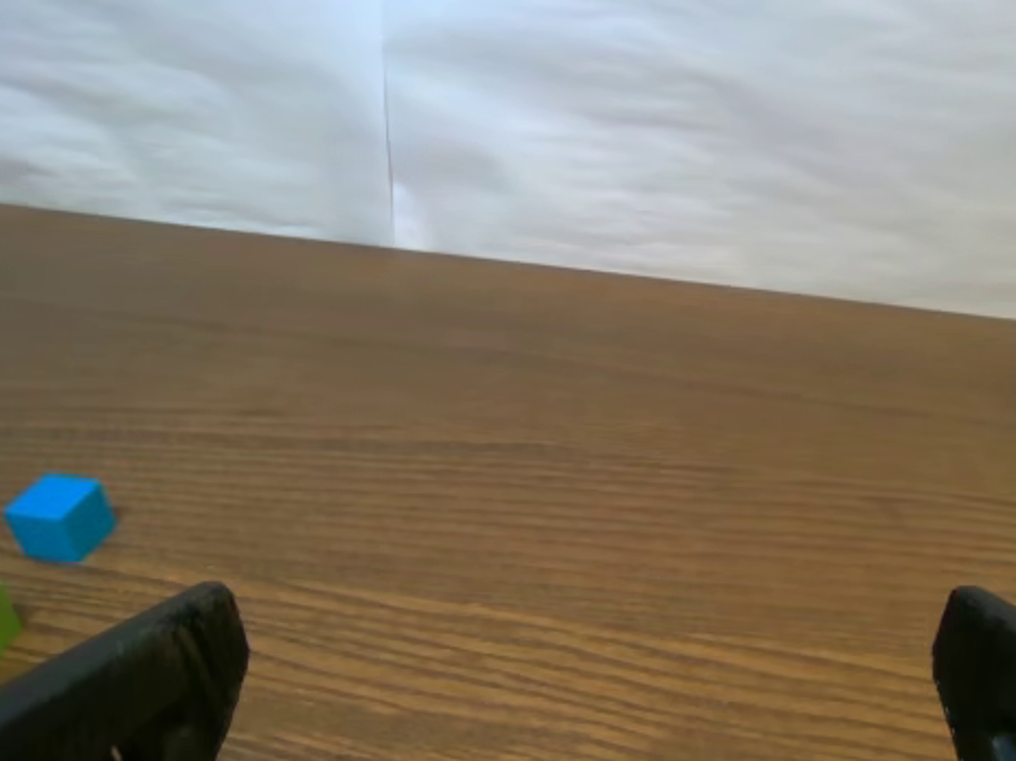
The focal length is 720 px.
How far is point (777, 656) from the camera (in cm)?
30.4
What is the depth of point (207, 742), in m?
0.091
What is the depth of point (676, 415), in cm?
45.5
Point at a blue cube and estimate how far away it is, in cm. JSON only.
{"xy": [60, 518], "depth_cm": 30.5}
